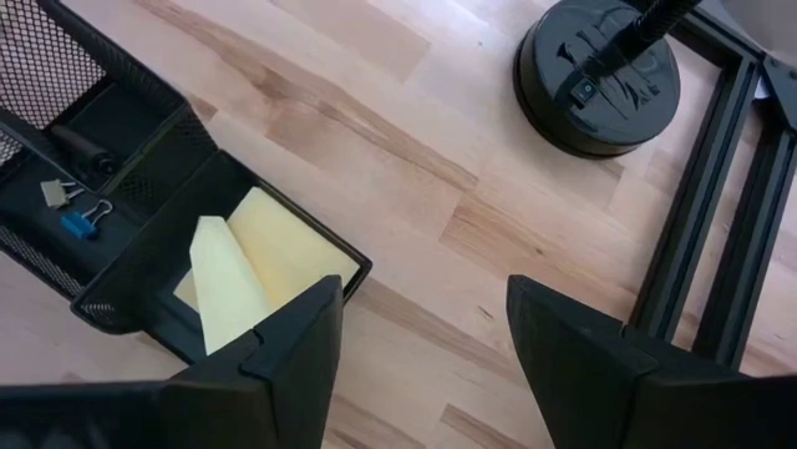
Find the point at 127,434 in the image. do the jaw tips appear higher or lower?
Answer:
In the image, the jaw tips appear higher than the point at 127,434.
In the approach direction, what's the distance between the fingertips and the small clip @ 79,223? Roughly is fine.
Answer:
12 cm ahead.
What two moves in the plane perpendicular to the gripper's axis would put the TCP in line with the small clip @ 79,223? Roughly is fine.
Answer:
It's 20 cm left and 3 cm down in the gripper's frame.
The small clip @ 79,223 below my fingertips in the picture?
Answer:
No.
